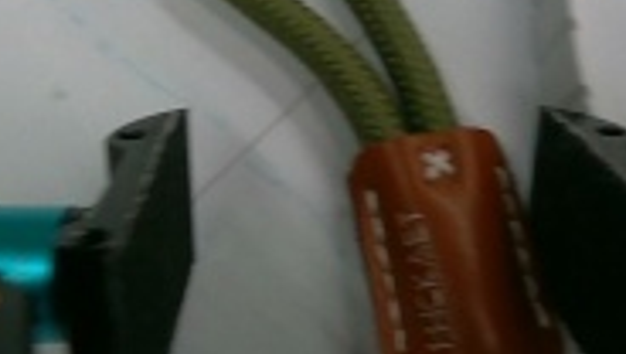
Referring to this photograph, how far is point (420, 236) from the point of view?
98 mm

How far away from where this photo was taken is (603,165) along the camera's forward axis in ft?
0.25

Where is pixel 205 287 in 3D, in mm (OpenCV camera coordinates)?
(-16, 16, 109)

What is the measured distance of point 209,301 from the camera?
0.11m

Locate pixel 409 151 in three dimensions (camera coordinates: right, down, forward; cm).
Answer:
(1.3, -0.4, 10.0)

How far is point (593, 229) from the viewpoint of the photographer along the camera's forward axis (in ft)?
0.26

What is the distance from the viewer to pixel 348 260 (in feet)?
0.36

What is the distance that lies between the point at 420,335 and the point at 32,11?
0.08 meters

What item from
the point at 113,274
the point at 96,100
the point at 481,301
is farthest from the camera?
the point at 96,100

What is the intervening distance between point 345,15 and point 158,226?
0.185ft

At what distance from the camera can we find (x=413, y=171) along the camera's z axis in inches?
3.89

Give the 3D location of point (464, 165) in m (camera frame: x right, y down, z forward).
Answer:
(0.020, -0.002, 0.098)

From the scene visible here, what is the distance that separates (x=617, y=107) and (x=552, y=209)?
22mm

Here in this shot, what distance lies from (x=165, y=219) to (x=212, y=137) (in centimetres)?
3.5

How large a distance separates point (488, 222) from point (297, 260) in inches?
1.12

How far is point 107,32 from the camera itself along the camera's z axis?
12.0 centimetres

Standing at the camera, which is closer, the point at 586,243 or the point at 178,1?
the point at 586,243

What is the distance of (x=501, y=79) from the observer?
4.58 inches

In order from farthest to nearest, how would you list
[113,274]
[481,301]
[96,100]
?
[96,100] > [481,301] > [113,274]

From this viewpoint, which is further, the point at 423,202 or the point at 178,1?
the point at 178,1

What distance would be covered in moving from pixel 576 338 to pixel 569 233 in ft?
0.04

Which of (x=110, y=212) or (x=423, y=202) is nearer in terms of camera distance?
(x=110, y=212)

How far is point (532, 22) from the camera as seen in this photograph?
0.388ft
